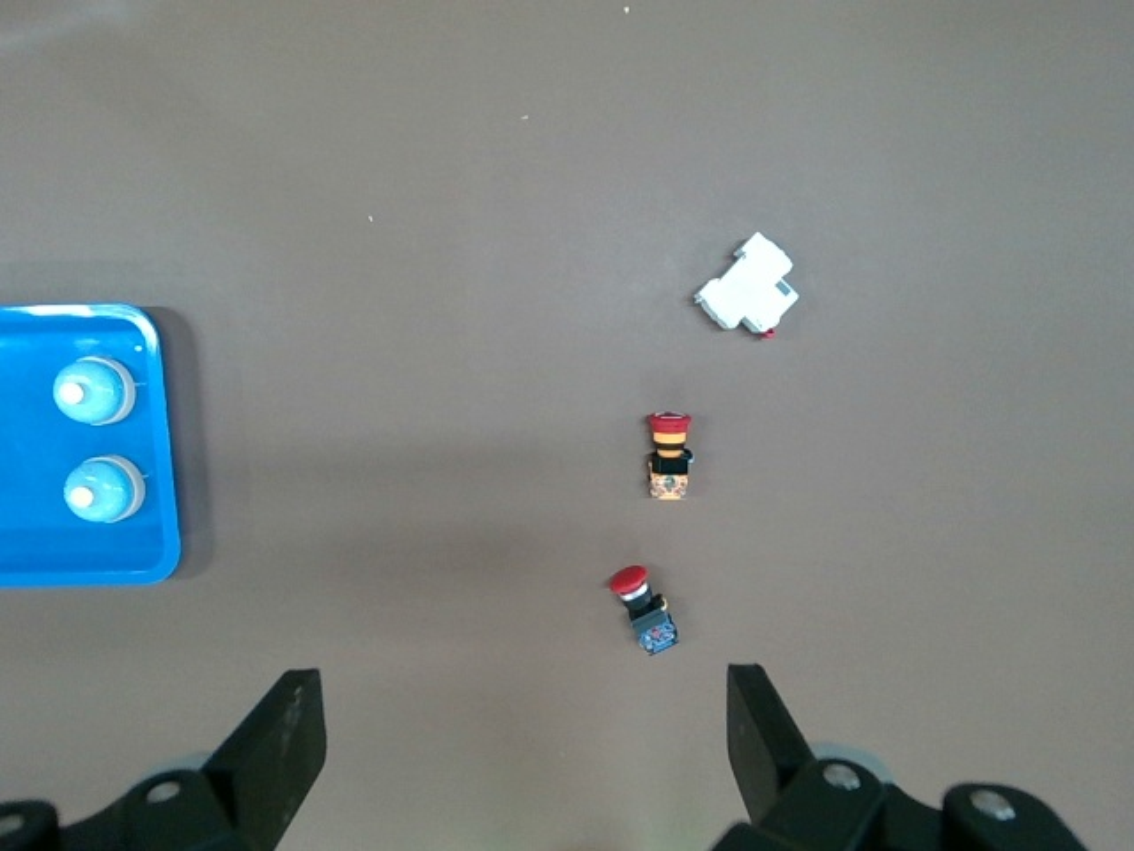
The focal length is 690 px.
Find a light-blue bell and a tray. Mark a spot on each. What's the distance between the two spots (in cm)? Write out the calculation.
Light-blue bell: pixel (96, 385), depth ≈ 61.2 cm
Tray: pixel (48, 548), depth ≈ 66.8 cm
Offset in the image plane ≈ 17.9 cm
Depth offset = 66.8 - 61.2 = 5.6 cm
Total distance = √(offset in the image plane² + depth offset²) = √(17.9² + 5.6²) = 18.8 cm
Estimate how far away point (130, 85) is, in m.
0.619
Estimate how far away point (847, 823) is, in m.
0.094
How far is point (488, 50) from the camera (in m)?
0.607
